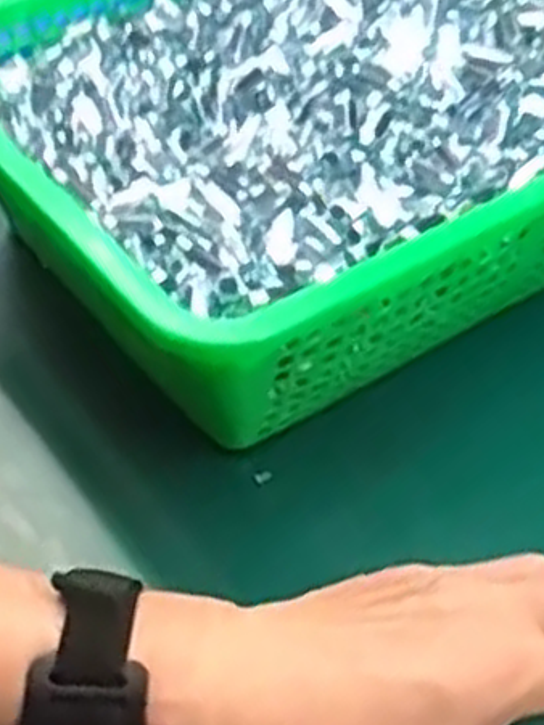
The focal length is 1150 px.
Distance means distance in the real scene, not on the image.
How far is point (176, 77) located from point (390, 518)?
25.8cm

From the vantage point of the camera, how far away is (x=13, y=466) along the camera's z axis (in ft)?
1.745

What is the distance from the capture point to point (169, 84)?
59.6 centimetres

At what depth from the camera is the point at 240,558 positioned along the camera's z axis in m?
0.499

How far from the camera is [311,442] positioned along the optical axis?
0.530 meters

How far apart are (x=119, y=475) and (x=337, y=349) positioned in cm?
11.8

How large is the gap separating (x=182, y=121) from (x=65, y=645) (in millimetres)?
306

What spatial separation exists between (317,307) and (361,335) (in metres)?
0.059

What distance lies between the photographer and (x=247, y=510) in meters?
0.510

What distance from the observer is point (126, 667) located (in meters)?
0.345

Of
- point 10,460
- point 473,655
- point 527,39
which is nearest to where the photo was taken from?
point 473,655

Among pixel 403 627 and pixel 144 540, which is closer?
pixel 403 627

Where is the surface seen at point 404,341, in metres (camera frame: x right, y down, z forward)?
(0.061, -0.010, 0.526)

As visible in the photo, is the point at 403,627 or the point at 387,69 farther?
the point at 387,69

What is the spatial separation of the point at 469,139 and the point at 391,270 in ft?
0.464

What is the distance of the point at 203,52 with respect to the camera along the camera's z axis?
23.88 inches

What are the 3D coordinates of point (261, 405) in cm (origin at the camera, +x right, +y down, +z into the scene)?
(-0.4, 1.9, 49.7)

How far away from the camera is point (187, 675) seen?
350 mm

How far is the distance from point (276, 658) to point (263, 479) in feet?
0.527

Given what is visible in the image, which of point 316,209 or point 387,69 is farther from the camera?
point 387,69

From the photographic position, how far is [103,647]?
34.7 centimetres

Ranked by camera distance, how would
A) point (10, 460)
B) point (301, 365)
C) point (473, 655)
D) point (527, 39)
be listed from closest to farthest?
1. point (473, 655)
2. point (301, 365)
3. point (10, 460)
4. point (527, 39)

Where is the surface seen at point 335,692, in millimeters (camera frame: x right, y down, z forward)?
(20, 101, 355)
